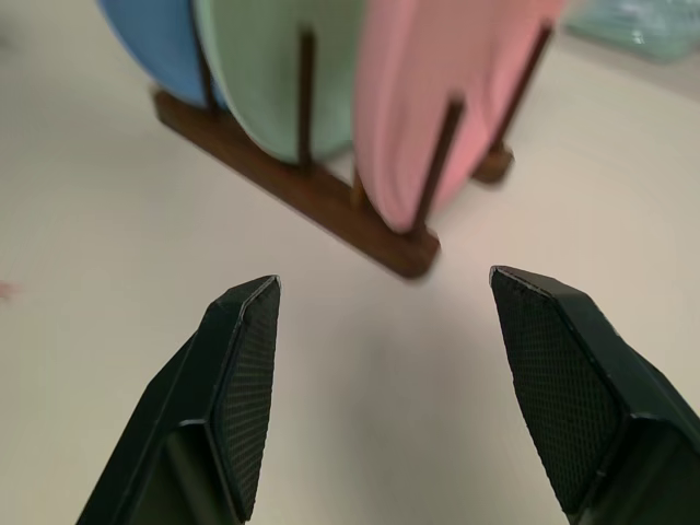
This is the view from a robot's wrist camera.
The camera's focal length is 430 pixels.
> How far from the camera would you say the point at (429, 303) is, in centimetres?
21 centimetres
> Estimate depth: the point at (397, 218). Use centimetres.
19 centimetres
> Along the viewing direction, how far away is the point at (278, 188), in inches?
9 inches
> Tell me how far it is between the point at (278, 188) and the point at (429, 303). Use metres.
0.10 metres
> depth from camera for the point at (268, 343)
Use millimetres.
87 millimetres
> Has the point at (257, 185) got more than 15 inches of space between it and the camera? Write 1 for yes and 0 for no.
0
